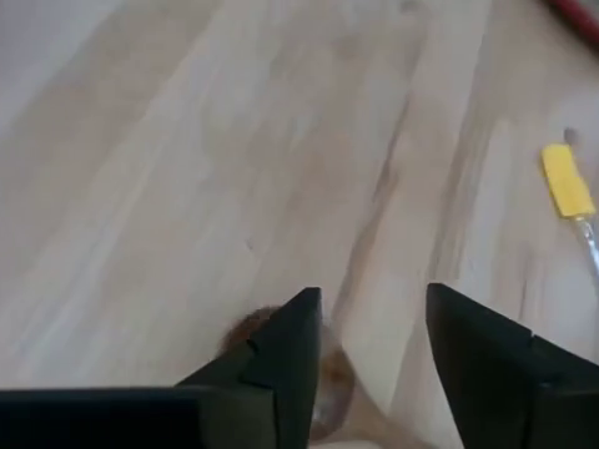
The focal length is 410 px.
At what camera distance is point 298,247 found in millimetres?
226

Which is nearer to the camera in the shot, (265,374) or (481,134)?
(265,374)

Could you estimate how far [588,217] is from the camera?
29.4 cm

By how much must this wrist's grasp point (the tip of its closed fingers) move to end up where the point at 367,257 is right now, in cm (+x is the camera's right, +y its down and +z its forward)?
(2.1, -0.1, 12.7)

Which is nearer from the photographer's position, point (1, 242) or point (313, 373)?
point (313, 373)

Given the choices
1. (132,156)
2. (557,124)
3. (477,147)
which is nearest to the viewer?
(132,156)

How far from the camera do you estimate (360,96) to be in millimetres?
276

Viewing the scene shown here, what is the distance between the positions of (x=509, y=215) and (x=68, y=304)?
0.270 metres

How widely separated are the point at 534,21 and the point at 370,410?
0.379 metres

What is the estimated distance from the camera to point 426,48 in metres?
0.311

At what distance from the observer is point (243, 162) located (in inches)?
9.29

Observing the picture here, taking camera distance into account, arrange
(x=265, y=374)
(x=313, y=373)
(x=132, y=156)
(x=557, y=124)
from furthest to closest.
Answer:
(x=557, y=124)
(x=132, y=156)
(x=313, y=373)
(x=265, y=374)

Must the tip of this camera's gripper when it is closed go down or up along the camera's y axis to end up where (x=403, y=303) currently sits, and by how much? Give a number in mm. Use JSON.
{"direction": "down", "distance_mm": 26}

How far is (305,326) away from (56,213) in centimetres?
17.0

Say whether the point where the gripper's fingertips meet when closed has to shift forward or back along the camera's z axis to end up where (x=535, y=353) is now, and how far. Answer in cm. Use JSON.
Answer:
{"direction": "back", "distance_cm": 4.4}

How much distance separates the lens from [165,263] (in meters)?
0.206

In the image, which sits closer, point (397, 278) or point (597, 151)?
point (397, 278)

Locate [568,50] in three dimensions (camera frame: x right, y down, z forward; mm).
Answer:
(256, -166, 363)

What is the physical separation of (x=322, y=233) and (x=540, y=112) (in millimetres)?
231

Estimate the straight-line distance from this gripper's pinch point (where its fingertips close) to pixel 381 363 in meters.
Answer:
0.123

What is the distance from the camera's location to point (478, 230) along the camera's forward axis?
263 mm

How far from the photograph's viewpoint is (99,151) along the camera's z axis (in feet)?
0.712

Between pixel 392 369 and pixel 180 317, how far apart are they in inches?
4.49

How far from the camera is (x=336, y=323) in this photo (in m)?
0.217

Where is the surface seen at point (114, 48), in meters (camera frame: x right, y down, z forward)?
(-0.105, -0.101, 0.240)

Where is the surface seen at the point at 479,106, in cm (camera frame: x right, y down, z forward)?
(14.1, -9.2, 30.4)

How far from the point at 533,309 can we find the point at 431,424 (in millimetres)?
107
